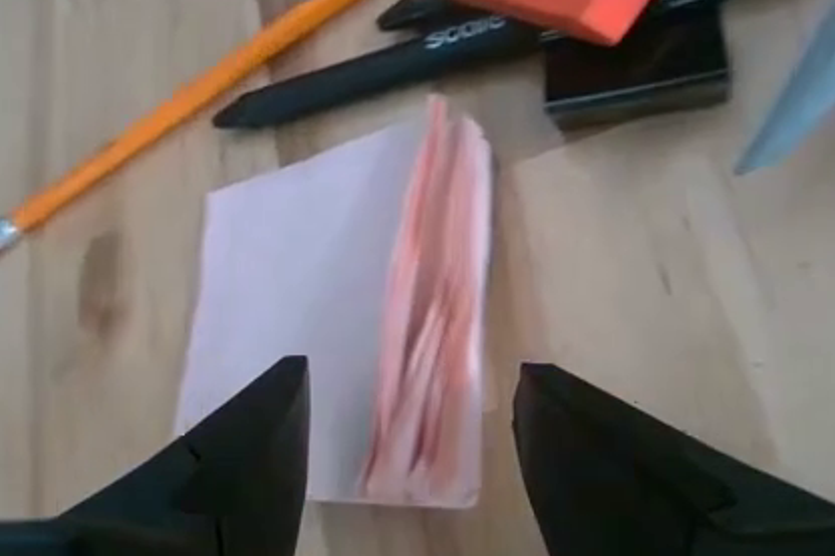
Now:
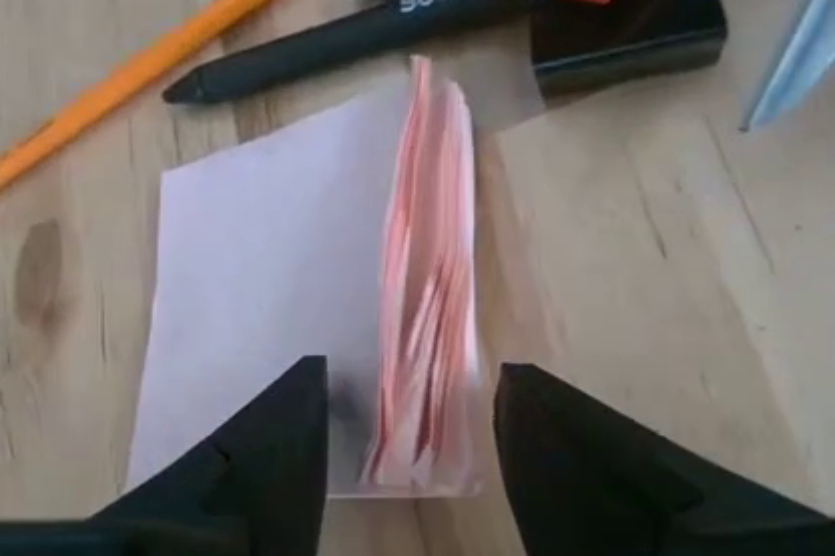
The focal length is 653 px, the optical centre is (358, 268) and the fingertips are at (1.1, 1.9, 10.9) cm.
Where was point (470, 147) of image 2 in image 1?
[487, 177]
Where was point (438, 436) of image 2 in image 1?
[433, 449]
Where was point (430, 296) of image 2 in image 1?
[434, 317]
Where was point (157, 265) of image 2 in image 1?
[201, 279]
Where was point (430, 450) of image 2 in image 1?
[425, 462]
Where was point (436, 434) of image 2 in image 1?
[432, 446]
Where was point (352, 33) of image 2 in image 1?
[383, 66]
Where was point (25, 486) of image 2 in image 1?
[78, 477]
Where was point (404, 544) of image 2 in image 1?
[409, 550]
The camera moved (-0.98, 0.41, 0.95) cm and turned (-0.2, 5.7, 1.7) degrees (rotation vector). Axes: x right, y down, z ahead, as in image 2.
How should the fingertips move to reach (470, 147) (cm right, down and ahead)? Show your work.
Match in image 1: (487, 177)
Lens distortion: small
With the camera's turn undone = (487, 177) rotated by (0.2, -5.7, -1.7) degrees = (418, 173)
Parallax in x = 418 - 470 = -52 px
Pixels from centre = 418 - 358 = 60 px
Depth = (focal length × move right - pixels from centre × move ahead) / parallax = (653 × (-0.98) - 60 × 0.95) / (-52) = (-639.94 - 57) / (-52) = -696.94 / (-52) = 13.4 cm
Right of the camera = (x - centre x) × depth / focal length = (470 - 358) × 13.4 / 653 = 2.3 cm
Down from the camera = (y - centre y) × depth / focal length = (147 - 268) × 13.4 / 653 = -2.5 cm
From the fingertips = (right, down, depth) - fingertips = (2.3, -2.5, 13.4) - (1.1, 1.9, 10.9) = (1.2, -4.4, 2.5) cm
Between the fingers? no
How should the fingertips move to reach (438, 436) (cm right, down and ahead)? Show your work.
Match in image 1: (433, 449)
Lens distortion: small
With the camera's turn undone = (433, 449) rotated by (0.2, -5.7, -1.7) degrees = (373, 444)
Parallax in x = 373 - 438 = -65 px
Pixels from centre = 373 - 358 = 15 px
Depth = (focal length × move right - pixels from centre × move ahead) / parallax = (653 × (-0.98) - 15 × 0.95) / (-65) = (-639.94 - 14.25) / (-65) = -654.19 / (-65) = 10.1 cm
Right of the camera = (x - centre x) × depth / focal length = (438 - 358) × 10.1 / 653 = 1.2 cm
Down from the camera = (y - centre y) × depth / focal length = (436 - 268) × 10.1 / 653 = 2.6 cm
From the fingertips = (right, down, depth) - fingertips = (1.2, 2.6, 10.1) - (1.1, 1.9, 10.9) = (0.1, 0.7, -0.8) cm
Between the fingers? yes
